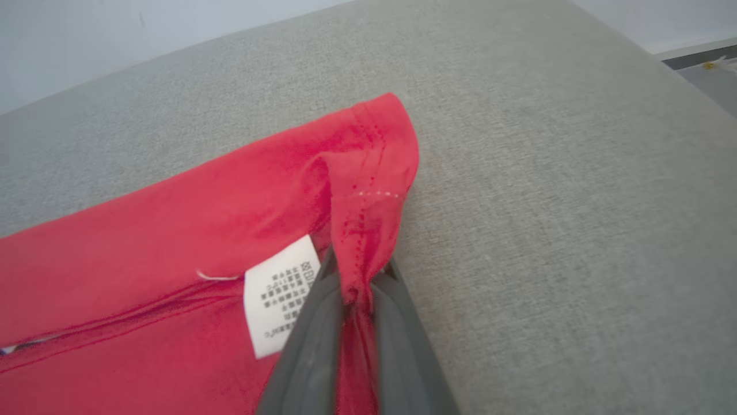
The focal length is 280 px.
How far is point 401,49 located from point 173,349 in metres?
0.23

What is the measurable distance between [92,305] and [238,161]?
0.309ft

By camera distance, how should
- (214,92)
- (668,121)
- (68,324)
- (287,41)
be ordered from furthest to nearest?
(287,41), (214,92), (668,121), (68,324)

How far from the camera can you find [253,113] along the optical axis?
0.18m

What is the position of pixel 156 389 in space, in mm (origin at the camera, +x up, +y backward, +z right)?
(-61, -102, -81)

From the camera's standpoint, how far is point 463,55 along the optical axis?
0.620 feet

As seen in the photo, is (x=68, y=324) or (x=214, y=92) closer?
(x=68, y=324)

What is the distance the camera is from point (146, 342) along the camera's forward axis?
0.366 ft

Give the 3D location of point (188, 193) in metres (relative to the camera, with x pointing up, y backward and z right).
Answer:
(0.019, -0.147, -0.097)

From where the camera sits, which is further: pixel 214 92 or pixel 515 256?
pixel 214 92

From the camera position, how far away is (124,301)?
118 millimetres

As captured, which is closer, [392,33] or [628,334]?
[628,334]

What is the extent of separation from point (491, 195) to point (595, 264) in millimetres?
49

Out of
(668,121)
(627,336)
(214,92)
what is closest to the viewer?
(627,336)

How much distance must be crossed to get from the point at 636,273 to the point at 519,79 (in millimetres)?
128

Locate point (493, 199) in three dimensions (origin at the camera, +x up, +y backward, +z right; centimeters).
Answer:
(1.3, -12.8, 5.7)

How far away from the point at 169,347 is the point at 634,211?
0.665 ft

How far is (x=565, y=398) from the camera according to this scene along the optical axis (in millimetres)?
87

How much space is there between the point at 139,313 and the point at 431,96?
187 mm

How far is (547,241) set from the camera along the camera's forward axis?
115 millimetres

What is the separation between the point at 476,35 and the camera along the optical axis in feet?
0.66

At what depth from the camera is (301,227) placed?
0.13 meters

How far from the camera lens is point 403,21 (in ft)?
0.74
